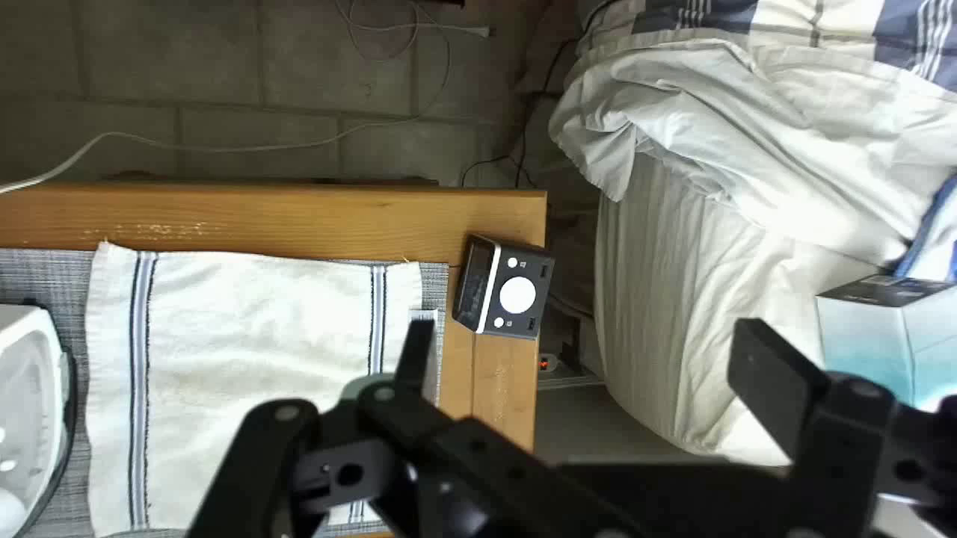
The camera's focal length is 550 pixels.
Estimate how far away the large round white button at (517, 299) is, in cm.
58.0
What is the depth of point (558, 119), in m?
0.87
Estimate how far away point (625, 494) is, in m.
0.09
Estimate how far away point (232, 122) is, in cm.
110.5
